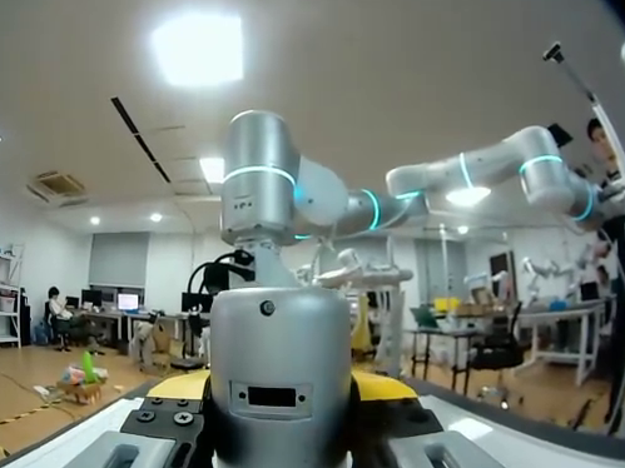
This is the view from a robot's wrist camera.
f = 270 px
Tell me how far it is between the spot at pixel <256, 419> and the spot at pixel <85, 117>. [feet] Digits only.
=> 9.5
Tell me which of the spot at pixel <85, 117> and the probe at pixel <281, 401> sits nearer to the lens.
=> probe at pixel <281, 401>
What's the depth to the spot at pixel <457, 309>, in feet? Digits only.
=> 12.6
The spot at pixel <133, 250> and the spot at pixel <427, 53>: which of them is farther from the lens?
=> spot at pixel <133, 250>
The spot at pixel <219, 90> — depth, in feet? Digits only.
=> 6.2
